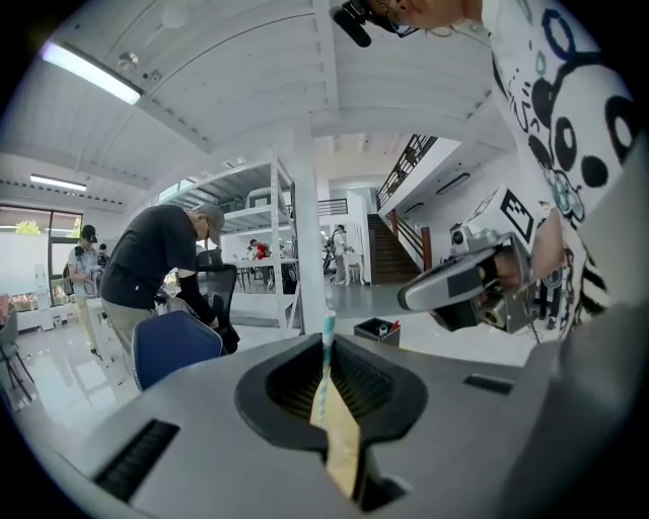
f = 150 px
Prompt: Estimate the real-world distance between the upright straw at x=327, y=346 and point x=393, y=129.
Response: 249 cm

Prompt: please estimate depth for the upright straw at x=327, y=346
Response: 10 cm

Prompt: How far away from the viewer does point x=393, y=129 sit?
Response: 156 cm

Prompt: is point x=283, y=141 behind point x=447, y=228 depth-wise
Write 1 for yes and 0 for no.
Response: 0

Prompt: Which one's nearer, point x=224, y=142 or point x=243, y=215?
Response: point x=243, y=215

Prompt: Looking at this photo, what's the depth of point x=237, y=327?
Response: 185 cm

Prompt: Let me check the distance from point x=195, y=203 to point x=283, y=141.
Response: 146 cm

Prompt: I'm wondering how far point x=243, y=215 is from point x=237, y=327.
Response: 157 cm

